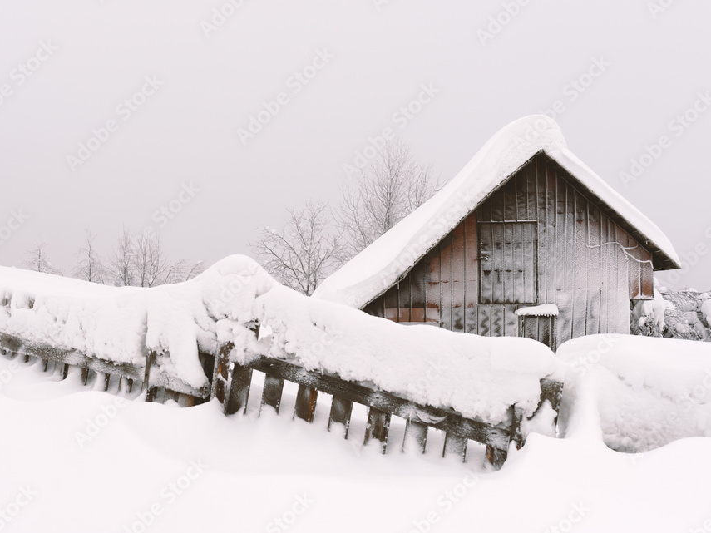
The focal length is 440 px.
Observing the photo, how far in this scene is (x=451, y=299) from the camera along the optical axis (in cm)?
727

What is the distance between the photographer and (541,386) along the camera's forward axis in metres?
2.19

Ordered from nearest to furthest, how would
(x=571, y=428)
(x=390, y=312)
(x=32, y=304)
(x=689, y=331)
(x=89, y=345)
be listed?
(x=571, y=428) → (x=89, y=345) → (x=32, y=304) → (x=390, y=312) → (x=689, y=331)

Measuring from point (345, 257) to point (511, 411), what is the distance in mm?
27152

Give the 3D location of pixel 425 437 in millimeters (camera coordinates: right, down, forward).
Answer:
(364, 900, 2333)

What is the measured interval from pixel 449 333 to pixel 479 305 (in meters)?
5.24

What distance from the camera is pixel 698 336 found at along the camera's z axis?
17.9 meters

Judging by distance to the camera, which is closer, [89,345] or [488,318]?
[89,345]

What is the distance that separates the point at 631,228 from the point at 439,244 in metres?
3.05

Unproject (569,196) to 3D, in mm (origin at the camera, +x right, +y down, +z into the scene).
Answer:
(3538, -1162, 7464)

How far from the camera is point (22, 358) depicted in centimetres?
373

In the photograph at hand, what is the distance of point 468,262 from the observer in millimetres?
7355

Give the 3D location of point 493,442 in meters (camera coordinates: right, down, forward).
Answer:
(0.68, 0.88, 2.22)

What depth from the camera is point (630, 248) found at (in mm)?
7458

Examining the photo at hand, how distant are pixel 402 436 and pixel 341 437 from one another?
34 cm

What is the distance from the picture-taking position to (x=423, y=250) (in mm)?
6677

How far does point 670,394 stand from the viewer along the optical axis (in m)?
2.16

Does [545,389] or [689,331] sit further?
[689,331]

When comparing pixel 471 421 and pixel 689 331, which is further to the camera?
pixel 689 331

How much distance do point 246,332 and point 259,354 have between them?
0.50 feet

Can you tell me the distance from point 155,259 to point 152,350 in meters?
42.3

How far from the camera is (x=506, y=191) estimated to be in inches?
295

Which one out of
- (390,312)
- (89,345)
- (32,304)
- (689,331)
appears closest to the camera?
(89,345)
